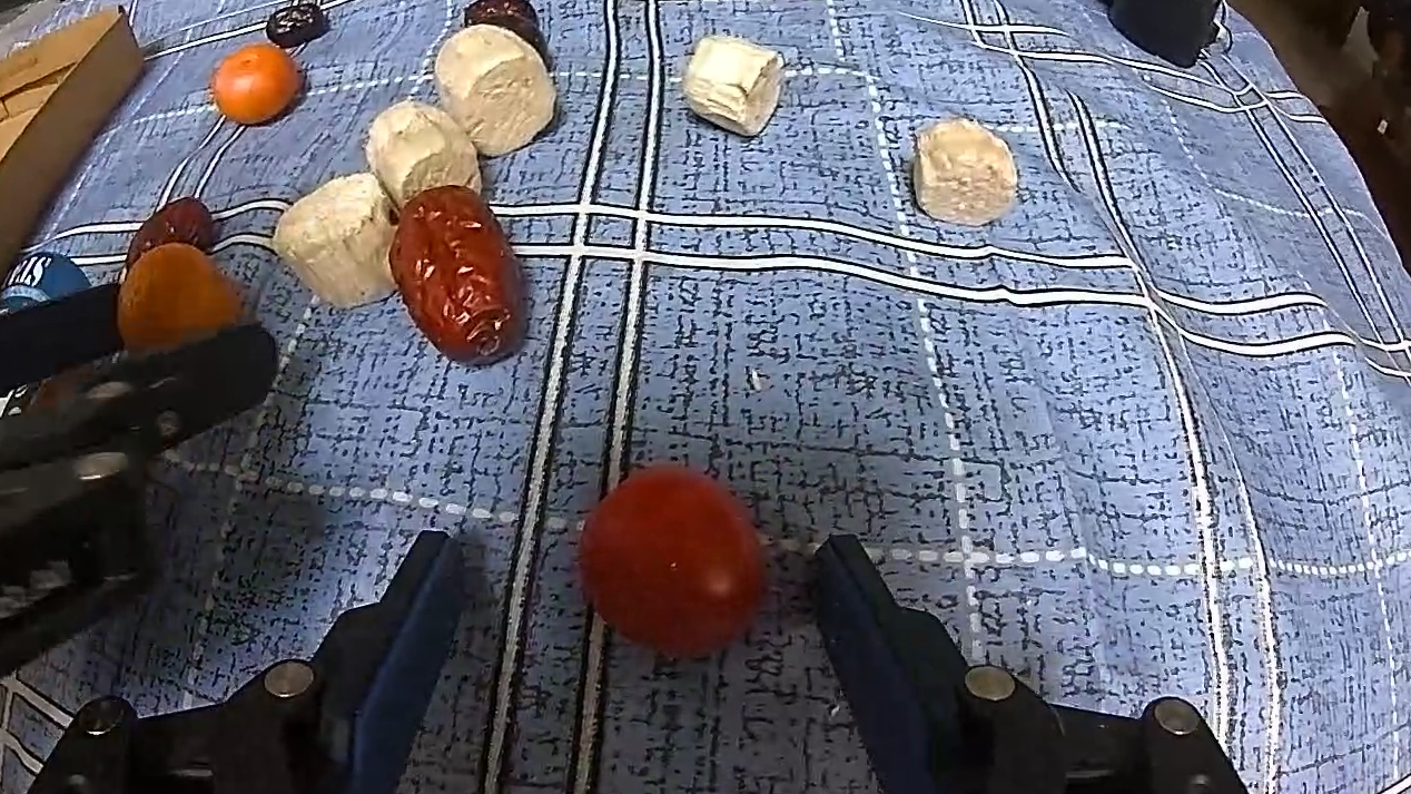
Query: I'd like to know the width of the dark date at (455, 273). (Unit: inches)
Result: 1.0
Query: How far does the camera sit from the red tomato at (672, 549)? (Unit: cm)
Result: 10.2
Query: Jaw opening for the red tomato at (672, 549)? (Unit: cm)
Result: 3.1
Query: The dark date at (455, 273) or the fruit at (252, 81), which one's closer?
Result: dark date
